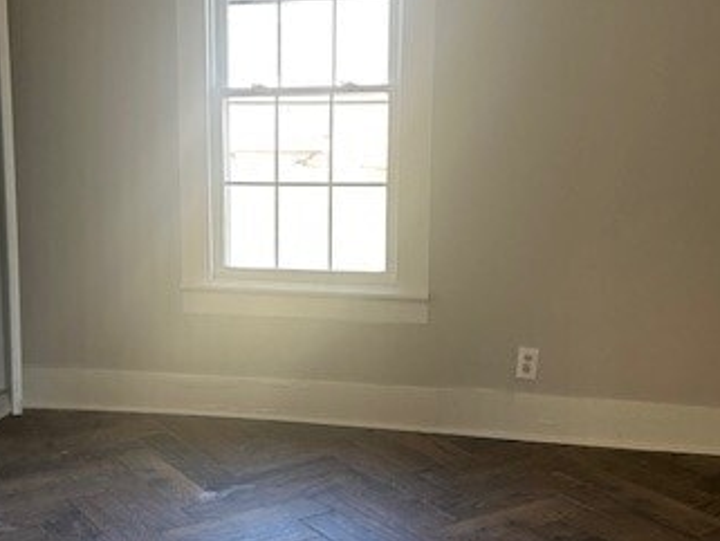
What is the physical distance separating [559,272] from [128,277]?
1781 mm

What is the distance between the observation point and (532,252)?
3928 mm

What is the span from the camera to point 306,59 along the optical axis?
13.1 ft

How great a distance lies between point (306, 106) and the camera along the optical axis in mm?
4015

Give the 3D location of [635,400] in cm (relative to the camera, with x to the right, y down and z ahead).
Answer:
(106, 51, 395)

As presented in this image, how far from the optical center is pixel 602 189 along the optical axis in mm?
3855

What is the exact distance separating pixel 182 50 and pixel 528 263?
1.63m

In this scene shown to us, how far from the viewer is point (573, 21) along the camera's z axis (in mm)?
3781

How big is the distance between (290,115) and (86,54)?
0.90 meters

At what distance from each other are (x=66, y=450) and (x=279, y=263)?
1155 millimetres

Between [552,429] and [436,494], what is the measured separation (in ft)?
2.58

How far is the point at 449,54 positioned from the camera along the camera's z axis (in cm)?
385

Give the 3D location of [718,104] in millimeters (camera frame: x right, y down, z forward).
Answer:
(1296, -604, 3749)

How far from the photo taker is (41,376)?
427 cm

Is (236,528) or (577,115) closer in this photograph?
(236,528)

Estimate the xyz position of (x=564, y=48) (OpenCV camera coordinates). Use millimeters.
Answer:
(757, -833, 3799)

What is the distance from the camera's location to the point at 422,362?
4.06 metres

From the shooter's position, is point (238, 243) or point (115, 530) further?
point (238, 243)

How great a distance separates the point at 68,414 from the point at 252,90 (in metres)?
1.60

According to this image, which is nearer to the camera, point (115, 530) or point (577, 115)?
point (115, 530)

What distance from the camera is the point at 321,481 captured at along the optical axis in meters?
3.50
